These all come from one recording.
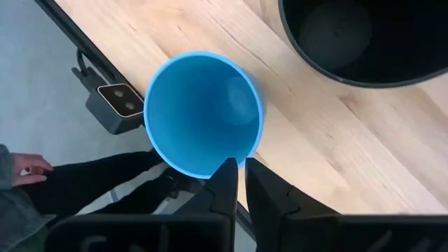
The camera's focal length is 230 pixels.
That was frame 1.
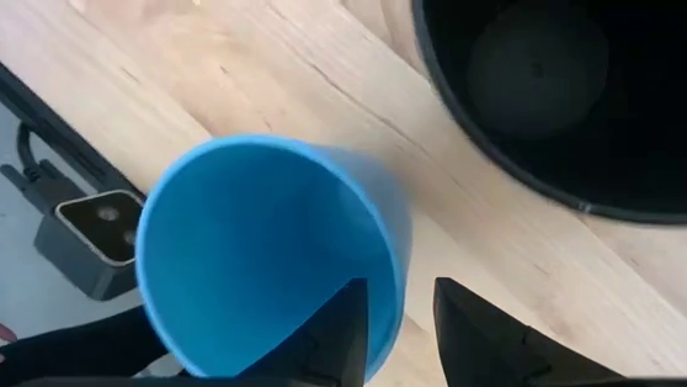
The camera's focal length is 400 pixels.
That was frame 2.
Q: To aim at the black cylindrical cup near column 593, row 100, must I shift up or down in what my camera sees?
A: Up.
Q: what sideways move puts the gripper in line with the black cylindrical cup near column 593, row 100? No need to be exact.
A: Right 85 mm.
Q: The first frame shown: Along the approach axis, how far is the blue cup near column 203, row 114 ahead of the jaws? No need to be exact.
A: About 97 mm.
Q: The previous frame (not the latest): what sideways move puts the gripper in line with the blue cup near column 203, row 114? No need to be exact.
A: Left 27 mm.
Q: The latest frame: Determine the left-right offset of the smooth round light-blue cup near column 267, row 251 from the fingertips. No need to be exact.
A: Left 51 mm.
